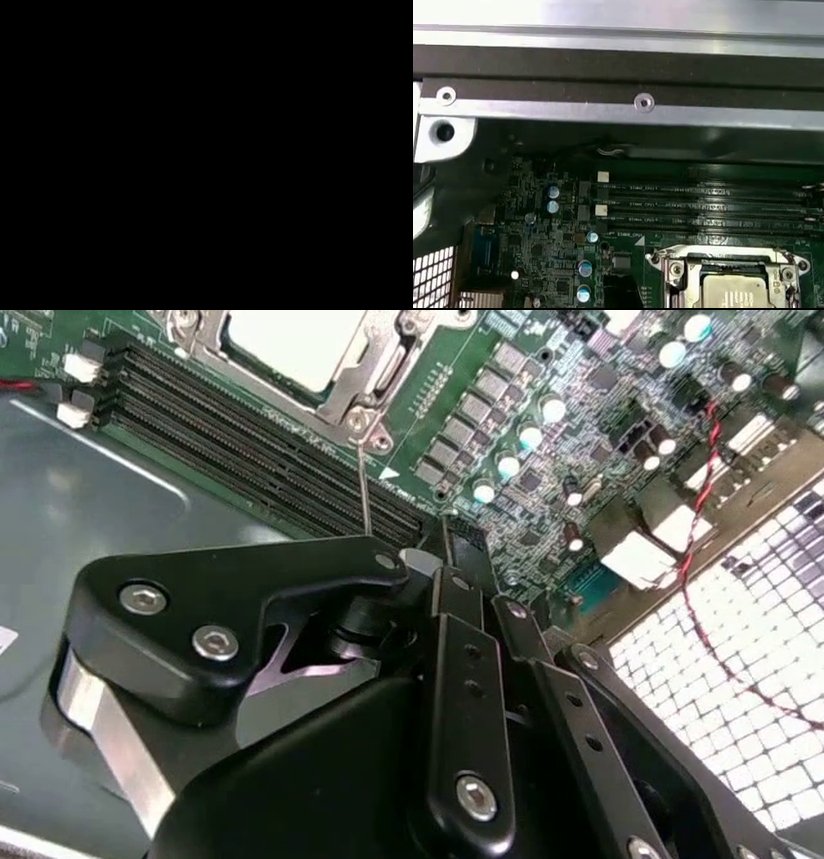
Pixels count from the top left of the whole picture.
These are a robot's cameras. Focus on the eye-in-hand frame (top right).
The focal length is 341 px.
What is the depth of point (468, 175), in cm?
12.5
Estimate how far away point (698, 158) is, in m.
0.226
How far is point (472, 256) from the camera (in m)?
0.209
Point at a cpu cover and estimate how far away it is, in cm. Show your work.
Pixel: (730, 262)
Edges: (663, 286), (799, 292)
Apparent size = sqrt((799 - 663)**2 + (292 - 286)**2) = 136 px
Actual size ~ 8.4 cm
Depth = focal length * actual size / apparent size = 341 * 8.4 / 136 = 21.1 cm
